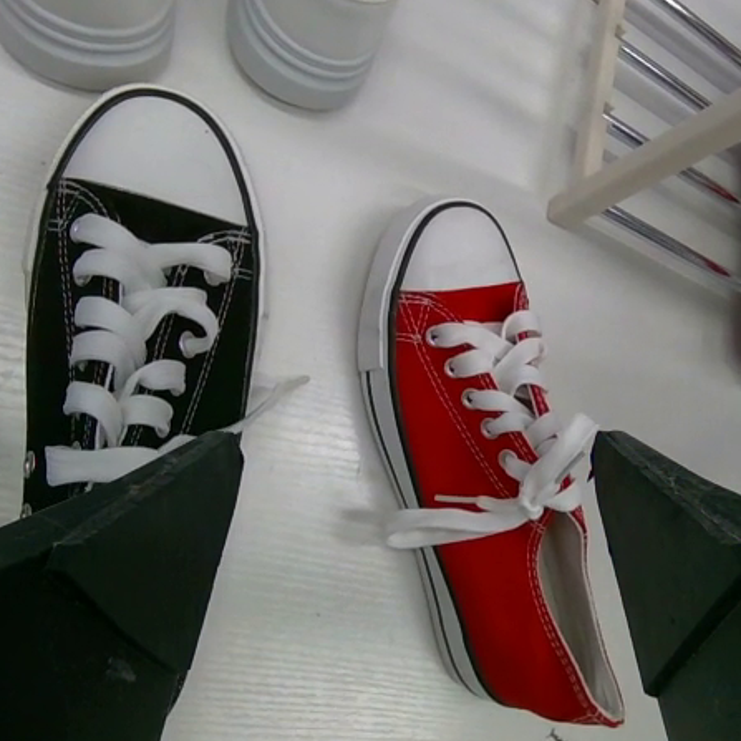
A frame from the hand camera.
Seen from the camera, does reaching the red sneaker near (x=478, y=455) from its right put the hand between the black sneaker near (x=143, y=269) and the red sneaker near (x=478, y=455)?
No.

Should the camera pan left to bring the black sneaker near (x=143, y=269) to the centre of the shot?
Yes.

